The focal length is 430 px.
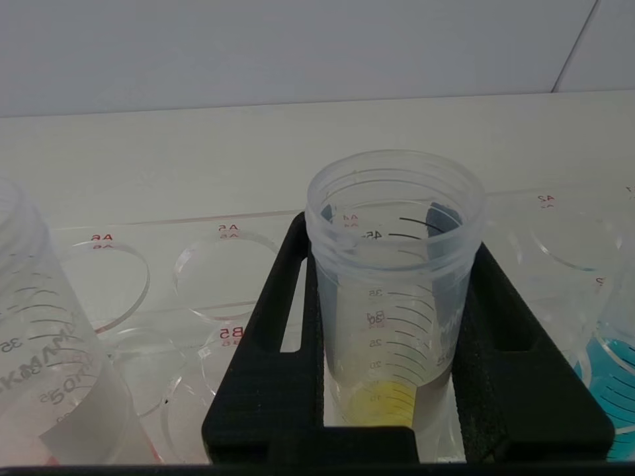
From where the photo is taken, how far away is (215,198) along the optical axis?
27.2cm

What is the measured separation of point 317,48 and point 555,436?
0.317 meters

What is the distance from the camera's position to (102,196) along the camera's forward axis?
275 mm

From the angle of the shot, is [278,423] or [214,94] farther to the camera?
[214,94]

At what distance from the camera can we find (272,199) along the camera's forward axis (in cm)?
27.3

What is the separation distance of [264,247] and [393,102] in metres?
0.180

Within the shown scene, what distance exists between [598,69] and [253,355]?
1.352 feet

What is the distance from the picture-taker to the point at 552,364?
0.074 m

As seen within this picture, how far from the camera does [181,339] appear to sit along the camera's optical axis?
0.687ft

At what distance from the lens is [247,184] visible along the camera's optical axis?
28.1 centimetres

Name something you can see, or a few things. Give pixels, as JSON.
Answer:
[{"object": "yellow-tipped test tube", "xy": [387, 317]}, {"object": "clear rack", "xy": [221, 265]}]

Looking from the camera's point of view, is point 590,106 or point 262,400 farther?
point 590,106

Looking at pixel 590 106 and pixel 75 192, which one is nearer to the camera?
pixel 75 192

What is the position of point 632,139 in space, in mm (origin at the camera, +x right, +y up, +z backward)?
(250, 78, -321)

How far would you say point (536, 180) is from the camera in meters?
0.286

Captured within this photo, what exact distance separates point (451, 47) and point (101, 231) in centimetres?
28.7

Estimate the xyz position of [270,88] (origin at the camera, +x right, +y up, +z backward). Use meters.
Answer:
(-0.037, 0.119, -0.342)

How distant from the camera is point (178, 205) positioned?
268 millimetres
